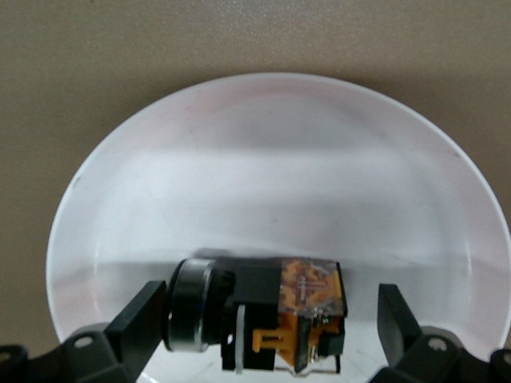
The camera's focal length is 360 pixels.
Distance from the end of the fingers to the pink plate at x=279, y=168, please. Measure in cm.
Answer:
About 6.0cm from the pink plate at x=279, y=168.
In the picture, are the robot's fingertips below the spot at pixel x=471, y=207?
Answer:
Yes.
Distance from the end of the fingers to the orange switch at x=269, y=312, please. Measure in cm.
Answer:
About 3.9cm from the orange switch at x=269, y=312.
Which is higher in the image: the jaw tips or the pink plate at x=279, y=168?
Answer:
In the image, the pink plate at x=279, y=168 appears higher than the jaw tips.
